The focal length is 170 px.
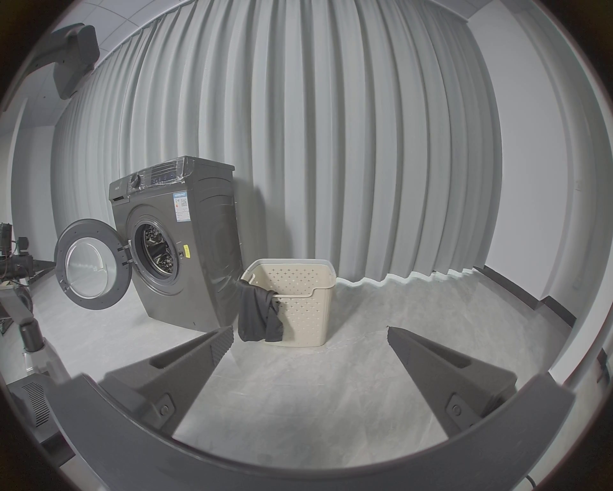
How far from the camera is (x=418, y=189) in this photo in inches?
38.51

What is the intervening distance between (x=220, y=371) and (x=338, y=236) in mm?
1028

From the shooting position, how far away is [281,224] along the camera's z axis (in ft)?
3.699

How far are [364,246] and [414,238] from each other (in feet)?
1.315

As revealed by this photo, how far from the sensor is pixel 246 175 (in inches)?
39.89

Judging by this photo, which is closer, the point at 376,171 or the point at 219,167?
the point at 219,167

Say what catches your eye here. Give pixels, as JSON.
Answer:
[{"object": "basket", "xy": [300, 294]}]

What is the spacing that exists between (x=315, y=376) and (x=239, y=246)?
0.806m

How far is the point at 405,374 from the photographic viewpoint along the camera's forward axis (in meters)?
0.524

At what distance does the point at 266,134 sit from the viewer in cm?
88.9

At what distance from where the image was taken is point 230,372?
0.562 m

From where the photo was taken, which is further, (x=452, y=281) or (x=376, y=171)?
(x=452, y=281)

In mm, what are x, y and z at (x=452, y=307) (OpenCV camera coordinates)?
(986, 423, 864)

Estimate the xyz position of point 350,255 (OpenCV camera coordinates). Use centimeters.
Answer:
(30.7, 7.3, 116.7)

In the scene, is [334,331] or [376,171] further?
[376,171]

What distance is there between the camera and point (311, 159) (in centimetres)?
96.7

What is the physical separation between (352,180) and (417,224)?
57.3 centimetres

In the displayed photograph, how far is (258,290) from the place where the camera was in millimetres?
587
